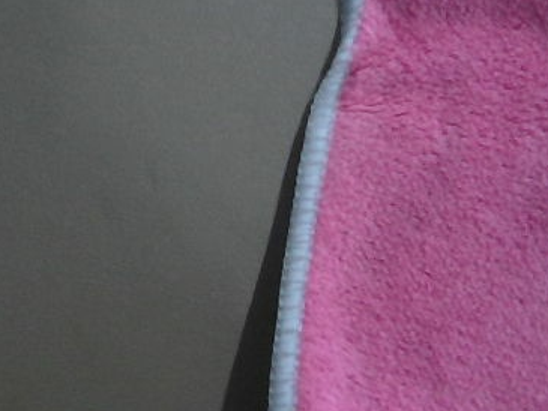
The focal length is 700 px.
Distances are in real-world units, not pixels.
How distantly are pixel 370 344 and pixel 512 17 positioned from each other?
91 mm

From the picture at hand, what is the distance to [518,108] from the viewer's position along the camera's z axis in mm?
180

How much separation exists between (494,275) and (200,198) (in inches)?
3.00

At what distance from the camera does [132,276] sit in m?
0.170

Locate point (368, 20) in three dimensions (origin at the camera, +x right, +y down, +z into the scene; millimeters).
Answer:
(24, -47, 178)

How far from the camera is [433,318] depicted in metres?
0.175

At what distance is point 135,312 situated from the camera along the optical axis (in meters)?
0.170

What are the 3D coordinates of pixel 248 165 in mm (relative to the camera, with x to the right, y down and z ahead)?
(-6, -10, 175)

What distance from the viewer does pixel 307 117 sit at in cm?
17.7

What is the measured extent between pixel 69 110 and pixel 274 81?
5.1 centimetres

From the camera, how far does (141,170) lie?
0.172 m

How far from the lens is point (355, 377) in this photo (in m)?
0.170

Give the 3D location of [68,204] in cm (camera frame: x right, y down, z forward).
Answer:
(-5.0, 0.0, 17.0)

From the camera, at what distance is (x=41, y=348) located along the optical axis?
167 mm

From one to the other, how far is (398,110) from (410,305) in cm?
4.9

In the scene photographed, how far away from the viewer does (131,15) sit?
0.568 ft

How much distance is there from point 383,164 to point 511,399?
6.6cm

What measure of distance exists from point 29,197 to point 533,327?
129 millimetres
